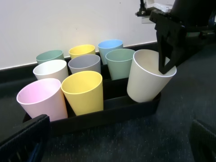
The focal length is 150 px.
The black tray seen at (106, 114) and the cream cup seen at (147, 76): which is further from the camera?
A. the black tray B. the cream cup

A. the black tray

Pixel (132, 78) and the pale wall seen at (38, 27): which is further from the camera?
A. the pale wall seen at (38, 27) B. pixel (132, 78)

A. the pale wall seen at (38, 27)

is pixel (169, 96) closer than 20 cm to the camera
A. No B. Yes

A. No

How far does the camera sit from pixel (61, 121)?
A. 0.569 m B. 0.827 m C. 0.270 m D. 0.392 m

C. 0.270 m

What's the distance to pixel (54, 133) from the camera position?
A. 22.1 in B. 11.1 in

B. 11.1 in

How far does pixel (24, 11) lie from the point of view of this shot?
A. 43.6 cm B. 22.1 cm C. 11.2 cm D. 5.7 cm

A. 43.6 cm

